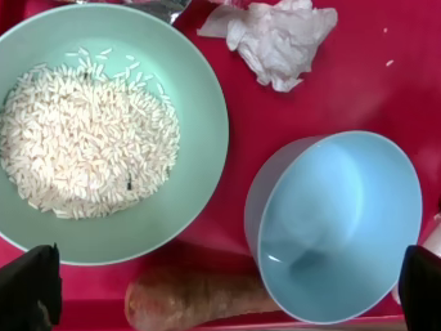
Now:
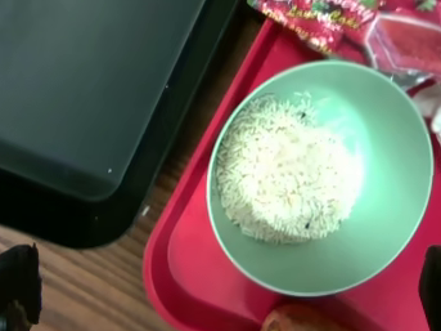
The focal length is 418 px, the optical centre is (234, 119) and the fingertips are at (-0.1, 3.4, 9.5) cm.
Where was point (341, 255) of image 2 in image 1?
[178, 201]
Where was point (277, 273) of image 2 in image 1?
[116, 243]
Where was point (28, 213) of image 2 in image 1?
out of view
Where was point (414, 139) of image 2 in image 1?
[195, 64]
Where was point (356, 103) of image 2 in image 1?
[136, 45]
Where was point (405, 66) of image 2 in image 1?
out of view
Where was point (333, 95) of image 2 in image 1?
[113, 45]
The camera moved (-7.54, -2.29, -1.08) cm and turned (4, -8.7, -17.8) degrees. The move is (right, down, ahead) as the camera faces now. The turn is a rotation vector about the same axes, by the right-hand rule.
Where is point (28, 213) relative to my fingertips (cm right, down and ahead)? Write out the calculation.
In image 1: out of view, so can't triangulate
Depth by eye ≈ 20.3 cm
Right of the camera = (x − centre x) × depth / focal length = (28 − 234) × 20.3 / 418 = -10.0 cm
Down from the camera = (y − centre y) × depth / focal length = (213 − 119) × 20.3 / 418 = 4.6 cm
Offset = (right, down, depth) − fingertips = (-10.0, 4.6, 20.3) − (-0.1, 3.4, 9.5) = (-9.9, 1.2, 10.8) cm
If I closed now, would that point be between the fingertips? no
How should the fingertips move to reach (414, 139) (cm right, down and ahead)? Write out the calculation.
In image 1: (195, 64)
Lens distortion: small
Corrected for the turn = (195, 64) rotated by (-4, 8.7, 17.8) degrees = (272, 94)
Disparity in x = 272 − 414 = -142 px
Pixels from centre = 272 − 234 = 38 px
Depth = (focal length × move right − pixels from centre × move ahead) / disparity = (418 × (-7.54) − 38 × (-1.08)) / (-142) = (-3151.72 − (-41.04)) / (-142) = -3110.68 / (-142) = 21.9 cm
Right of the camera = (x − centre x) × depth / focal length = (414 − 234) × 21.9 / 418 = 9.4 cm
Down from the camera = (y − centre y) × depth / focal length = (139 − 119) × 21.9 / 418 = 1.0 cm
Offset = (right, down, depth) − fingertips = (9.4, 1.0, 21.9) − (-0.1, 3.4, 9.5) = (9.5, -2.4, 12.4) cm
If I closed now, would that point be between the fingertips? no
